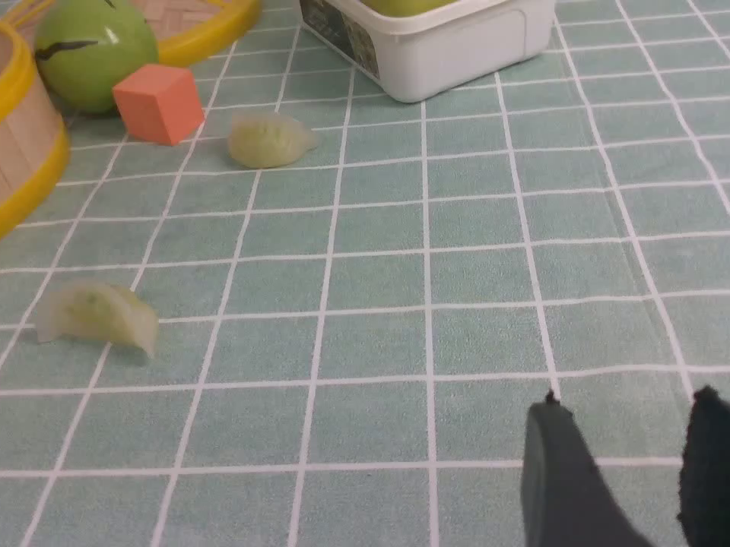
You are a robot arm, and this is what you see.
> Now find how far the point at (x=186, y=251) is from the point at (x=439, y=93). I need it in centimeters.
About 20.1 centimeters
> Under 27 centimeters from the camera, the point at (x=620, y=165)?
Nope
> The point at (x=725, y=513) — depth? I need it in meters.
About 0.108 meters
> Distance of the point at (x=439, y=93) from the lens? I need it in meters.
About 0.458 meters
